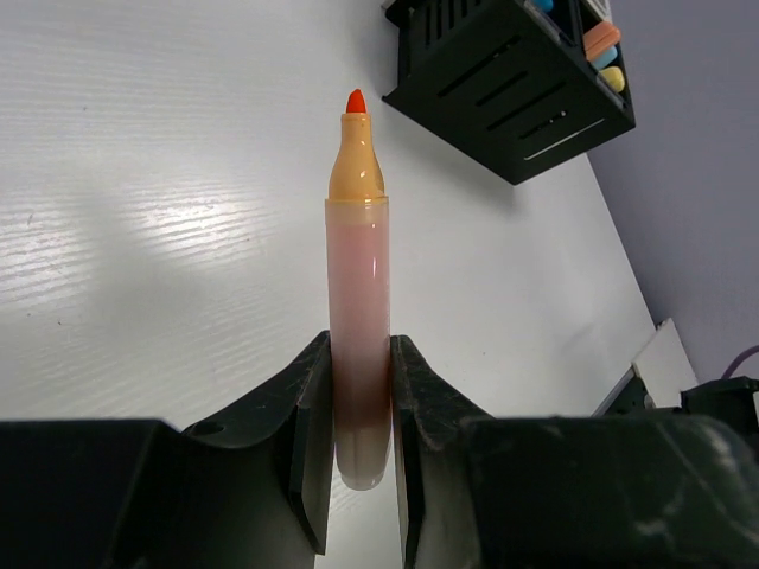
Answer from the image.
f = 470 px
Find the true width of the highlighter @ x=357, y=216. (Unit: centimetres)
Around 1.5 cm, I'd say.
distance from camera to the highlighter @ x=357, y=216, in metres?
Roughly 0.113 m from the viewpoint.
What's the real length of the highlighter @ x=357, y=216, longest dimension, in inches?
Roughly 4.3 in.
